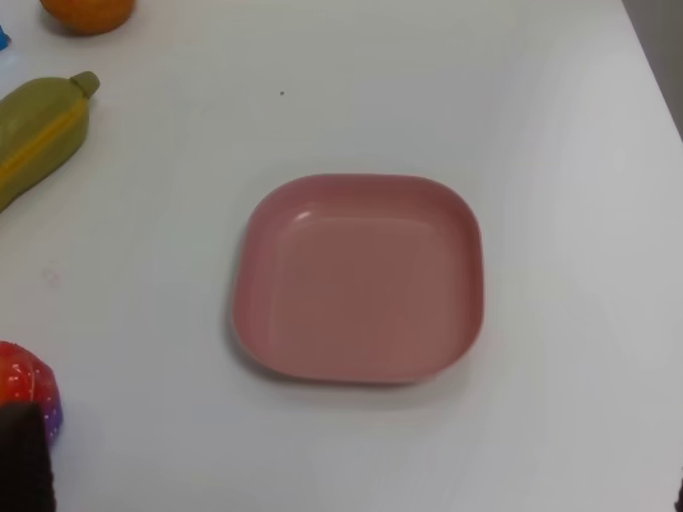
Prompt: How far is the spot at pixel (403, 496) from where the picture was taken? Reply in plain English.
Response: Looking through the camera, the spot at pixel (403, 496) is about 0.350 meters away.

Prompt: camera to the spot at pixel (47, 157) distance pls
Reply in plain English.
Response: Measured from the camera, the spot at pixel (47, 157) is 0.466 meters away.

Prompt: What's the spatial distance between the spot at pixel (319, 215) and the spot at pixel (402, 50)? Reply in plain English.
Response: The straight-line distance between the spot at pixel (319, 215) and the spot at pixel (402, 50) is 0.166 meters.

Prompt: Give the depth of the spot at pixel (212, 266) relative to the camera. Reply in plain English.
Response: The spot at pixel (212, 266) sits 0.436 meters from the camera.

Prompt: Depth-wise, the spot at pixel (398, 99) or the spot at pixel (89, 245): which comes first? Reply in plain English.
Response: From the camera's viewpoint, the closer of the spot at pixel (398, 99) and the spot at pixel (89, 245) is the spot at pixel (89, 245).

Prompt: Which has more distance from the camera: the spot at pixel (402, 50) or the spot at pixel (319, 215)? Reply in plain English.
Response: Between the spot at pixel (319, 215) and the spot at pixel (402, 50), the greater distance from the camera belongs to the spot at pixel (402, 50).

